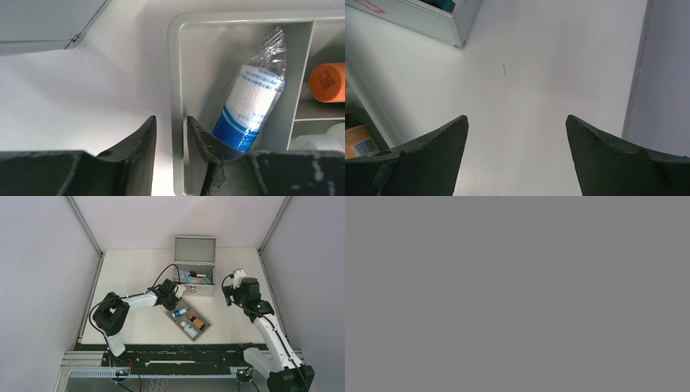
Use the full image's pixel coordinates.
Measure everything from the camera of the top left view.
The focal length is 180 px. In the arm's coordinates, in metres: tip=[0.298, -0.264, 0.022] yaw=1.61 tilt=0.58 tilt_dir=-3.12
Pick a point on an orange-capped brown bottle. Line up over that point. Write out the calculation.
Orange-capped brown bottle: pixel (327, 81)
Where the gripper would land: (171, 120)
Error right in the image ≈ 0.117 m
Error up in the image ≈ 0.034 m
Image right, in the arm's axes = (cos(yaw), sin(yaw)) = (cos(1.61), sin(1.61)) = (-0.039, 0.999)
Image up, in the arm's axes = (-sin(yaw), cos(yaw)) = (-0.999, -0.039)
Move = error right × image right + error up × image up = 0.117 × (-0.039, 0.999) + 0.034 × (-0.999, -0.039) = (-0.039, 0.116) m
Target = tip + move = (0.298, -0.264) + (-0.039, 0.116) = (0.259, -0.148) m
Length of the move = √((-0.039)² + 0.116²) = 0.122 m
Already lined up (within 0.02 m)? 0.122 ≥ 0.02, so no
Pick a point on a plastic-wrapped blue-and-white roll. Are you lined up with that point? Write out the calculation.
Plastic-wrapped blue-and-white roll: pixel (252, 106)
Where the gripper would land: (171, 120)
Error right in the image ≈ 0.057 m
Error up in the image ≈ 0.019 m
Image right, in the arm's axes = (cos(yaw), sin(yaw)) = (cos(1.61), sin(1.61)) = (-0.039, 0.999)
Image up, in the arm's axes = (-sin(yaw), cos(yaw)) = (-0.999, -0.039)
Move = error right × image right + error up × image up = 0.057 × (-0.039, 0.999) + 0.019 × (-0.999, -0.039) = (-0.021, 0.056) m
Target = tip + move = (0.298, -0.264) + (-0.021, 0.056) = (0.277, -0.208) m
Length of the move = √((-0.021)² + 0.056²) = 0.060 m
Lined up (within 0.02 m)? 0.060 ≥ 0.02, so no
